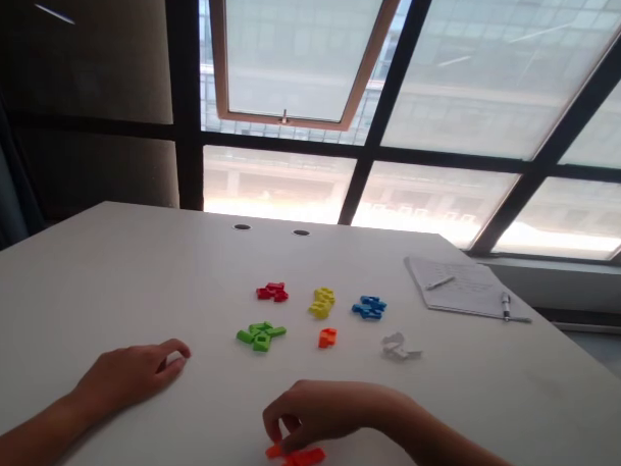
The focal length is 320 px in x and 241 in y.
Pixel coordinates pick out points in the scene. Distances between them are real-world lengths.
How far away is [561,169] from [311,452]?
6.506ft

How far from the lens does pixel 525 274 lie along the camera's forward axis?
66.84 inches

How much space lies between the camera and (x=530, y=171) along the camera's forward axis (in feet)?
6.070

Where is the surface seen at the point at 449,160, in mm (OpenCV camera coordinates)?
(646, -440, 1770)

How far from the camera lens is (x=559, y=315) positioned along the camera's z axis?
1912 millimetres

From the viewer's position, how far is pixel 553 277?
171.8 centimetres

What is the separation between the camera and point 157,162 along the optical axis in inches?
62.07

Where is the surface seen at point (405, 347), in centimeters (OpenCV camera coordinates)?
(16.0, 25.9, 52.8)

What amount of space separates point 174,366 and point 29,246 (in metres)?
0.531

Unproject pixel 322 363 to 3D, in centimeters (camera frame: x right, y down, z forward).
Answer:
(2.0, 26.7, 45.9)

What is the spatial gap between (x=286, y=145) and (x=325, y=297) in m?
1.246

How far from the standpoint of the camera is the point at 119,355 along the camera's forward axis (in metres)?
0.349

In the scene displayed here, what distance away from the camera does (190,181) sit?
162.0cm

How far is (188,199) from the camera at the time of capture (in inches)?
65.05

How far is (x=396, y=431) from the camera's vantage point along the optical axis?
0.248 meters
